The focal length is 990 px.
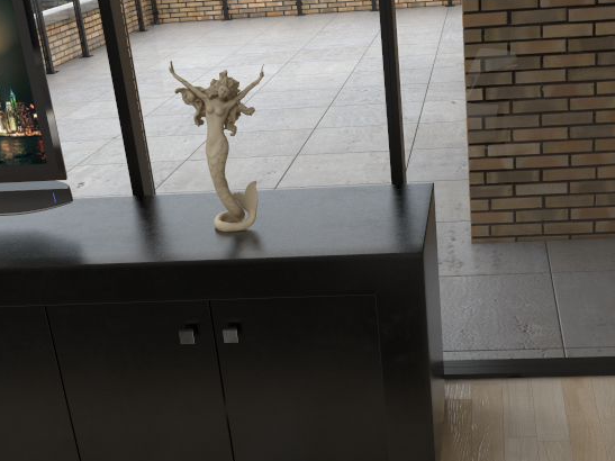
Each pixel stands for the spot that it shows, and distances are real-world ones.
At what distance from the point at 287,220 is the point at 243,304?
11.2 inches

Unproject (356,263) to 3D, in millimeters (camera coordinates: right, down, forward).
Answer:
(125, 84, 2507)

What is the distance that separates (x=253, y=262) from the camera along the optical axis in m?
2.55

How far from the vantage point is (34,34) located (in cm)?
277

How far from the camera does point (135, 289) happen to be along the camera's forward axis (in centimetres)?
263

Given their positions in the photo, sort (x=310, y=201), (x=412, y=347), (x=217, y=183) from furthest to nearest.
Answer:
(x=310, y=201)
(x=217, y=183)
(x=412, y=347)

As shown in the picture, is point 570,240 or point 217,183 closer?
point 217,183

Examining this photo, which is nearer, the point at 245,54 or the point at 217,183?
the point at 217,183

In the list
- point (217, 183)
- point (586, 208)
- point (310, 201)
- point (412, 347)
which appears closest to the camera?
point (412, 347)

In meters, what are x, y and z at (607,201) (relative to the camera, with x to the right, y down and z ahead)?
(0.96, -0.09, 3.15)

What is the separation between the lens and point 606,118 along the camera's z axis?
10.1ft

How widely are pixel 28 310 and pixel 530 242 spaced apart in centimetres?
157

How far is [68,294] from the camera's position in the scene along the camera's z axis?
2.67 metres

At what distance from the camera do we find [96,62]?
3279 mm

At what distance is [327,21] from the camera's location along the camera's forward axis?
10.2 feet

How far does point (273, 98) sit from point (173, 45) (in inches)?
13.7

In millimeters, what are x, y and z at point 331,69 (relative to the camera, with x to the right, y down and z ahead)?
(77, -500, 3161)

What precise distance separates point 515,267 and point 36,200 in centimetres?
152

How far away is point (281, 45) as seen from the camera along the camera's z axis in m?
3.16

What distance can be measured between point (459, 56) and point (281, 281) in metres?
1.00

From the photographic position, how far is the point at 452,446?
2962mm

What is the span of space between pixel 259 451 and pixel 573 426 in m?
0.98

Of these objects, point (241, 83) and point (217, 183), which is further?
point (241, 83)
